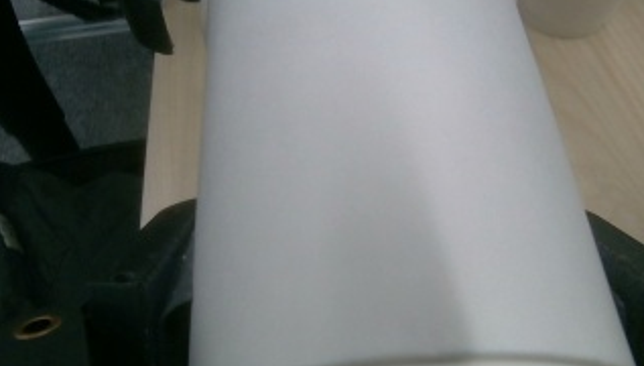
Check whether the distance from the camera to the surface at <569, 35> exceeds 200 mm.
yes

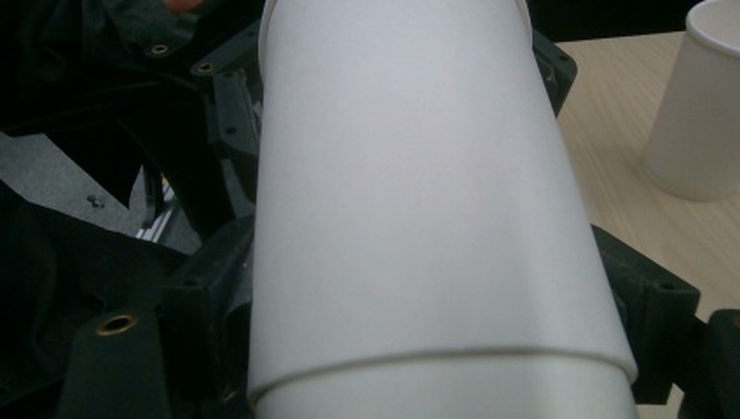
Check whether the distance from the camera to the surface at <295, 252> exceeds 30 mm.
yes

